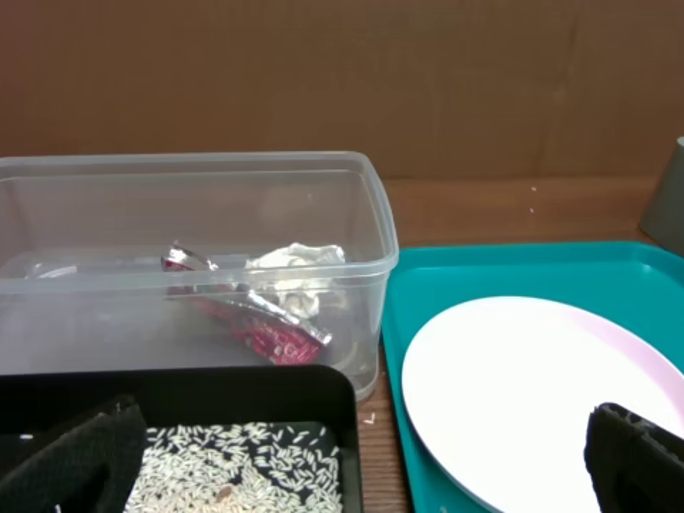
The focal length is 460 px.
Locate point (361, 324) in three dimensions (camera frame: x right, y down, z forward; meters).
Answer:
(0.012, 0.040, 0.272)

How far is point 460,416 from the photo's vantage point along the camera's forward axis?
279mm

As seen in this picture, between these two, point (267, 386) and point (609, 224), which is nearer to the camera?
point (267, 386)

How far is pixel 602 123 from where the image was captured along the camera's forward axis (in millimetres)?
595

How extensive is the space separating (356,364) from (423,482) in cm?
7.8

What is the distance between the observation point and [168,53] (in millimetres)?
532

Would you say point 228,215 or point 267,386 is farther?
point 228,215

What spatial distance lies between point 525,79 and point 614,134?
159 millimetres

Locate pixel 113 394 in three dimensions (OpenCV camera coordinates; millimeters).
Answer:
(-133, 80, 276)

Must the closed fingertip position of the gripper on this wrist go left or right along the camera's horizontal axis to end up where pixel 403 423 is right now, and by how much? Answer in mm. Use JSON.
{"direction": "right", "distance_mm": 33}

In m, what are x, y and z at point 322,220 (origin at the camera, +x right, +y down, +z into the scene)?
(-0.017, -0.033, 0.426)

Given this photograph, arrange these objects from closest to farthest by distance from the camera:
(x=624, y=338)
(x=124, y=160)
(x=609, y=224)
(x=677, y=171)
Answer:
(x=624, y=338) → (x=124, y=160) → (x=677, y=171) → (x=609, y=224)

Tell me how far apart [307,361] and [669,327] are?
0.299 meters

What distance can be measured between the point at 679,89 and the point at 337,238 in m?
0.507

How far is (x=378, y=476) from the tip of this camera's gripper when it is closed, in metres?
0.190

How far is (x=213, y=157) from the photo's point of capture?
39.8 cm

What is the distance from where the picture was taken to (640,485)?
7.6 cm

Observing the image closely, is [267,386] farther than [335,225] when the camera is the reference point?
No

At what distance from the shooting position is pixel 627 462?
79 millimetres

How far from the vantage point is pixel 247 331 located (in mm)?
267

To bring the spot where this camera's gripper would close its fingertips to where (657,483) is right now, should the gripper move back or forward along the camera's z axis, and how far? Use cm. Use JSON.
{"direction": "back", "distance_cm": 2.4}

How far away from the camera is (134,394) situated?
276 millimetres

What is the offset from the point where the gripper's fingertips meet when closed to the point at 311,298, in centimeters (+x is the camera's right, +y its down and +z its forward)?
(-2.1, -1.1, 16.0)

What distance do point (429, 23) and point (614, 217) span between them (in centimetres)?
31.4

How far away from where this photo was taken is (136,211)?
41.6 centimetres

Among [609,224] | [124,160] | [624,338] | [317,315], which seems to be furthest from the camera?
[609,224]

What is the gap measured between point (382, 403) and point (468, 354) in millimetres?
71
